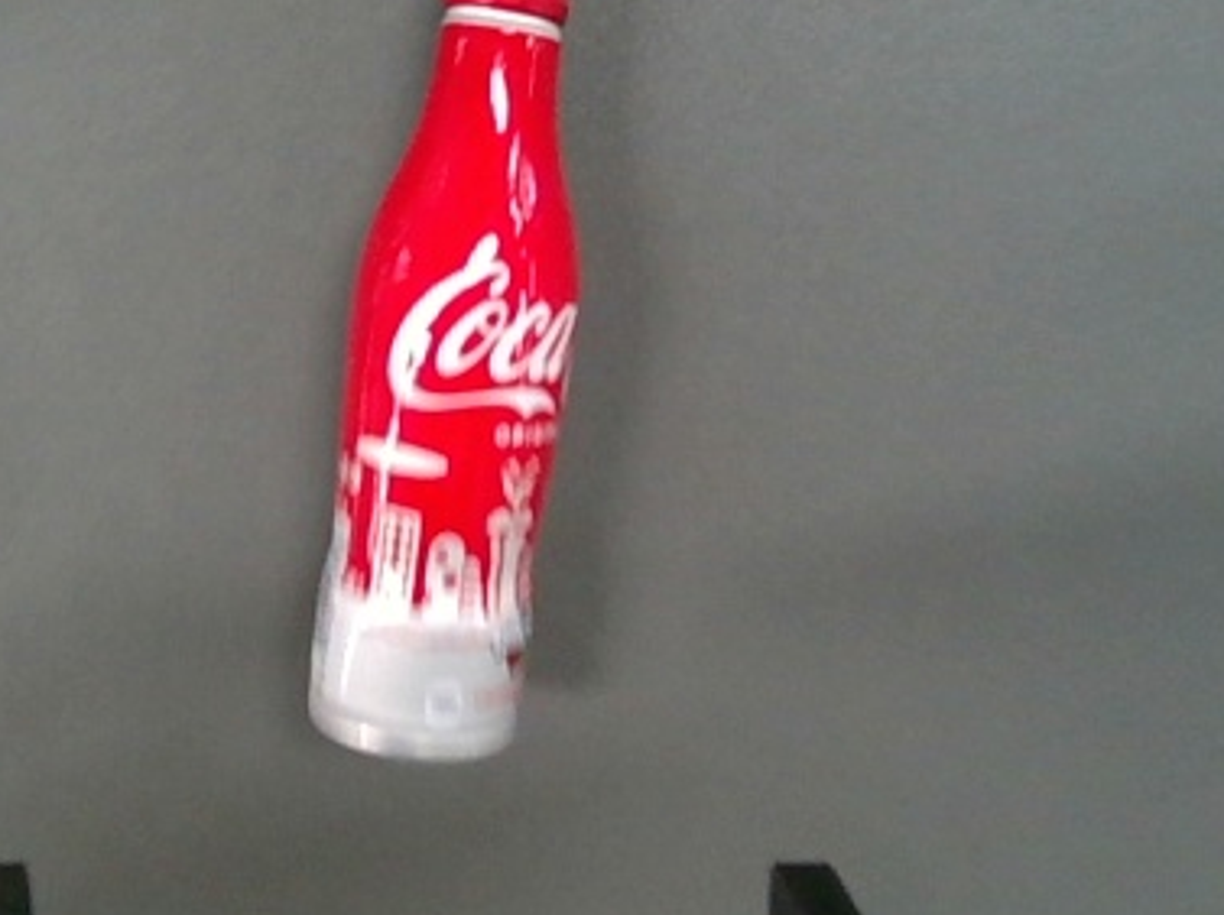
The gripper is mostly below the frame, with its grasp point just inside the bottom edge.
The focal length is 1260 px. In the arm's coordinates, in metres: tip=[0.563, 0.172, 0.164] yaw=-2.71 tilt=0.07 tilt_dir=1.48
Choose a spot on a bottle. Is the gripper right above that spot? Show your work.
Bottle: pixel (469, 277)
Spot straight below the gripper: (443, 593)
Offset right in the picture: about 0.008 m
Offset up in the picture: about 0.069 m
Picture right, in the arm's axes = (cos(yaw), sin(yaw)) = (cos(-2.71), sin(-2.71)) = (-0.908, -0.418)
Picture up, in the arm's axes = (-sin(yaw), cos(yaw)) = (0.418, -0.908)
Move = offset right * picture right + offset up * picture up = 0.008 * (-0.908, -0.418) + 0.069 * (0.418, -0.908) = (0.022, -0.066) m
Goal = tip + move = (0.563, 0.172) + (0.022, -0.066) = (0.585, 0.106) m
Length of the move = sqrt(0.022^2 + (-0.066)^2) = 0.070 m
Lined up (within 0.02 m)? 0.070 >= 0.02, so no
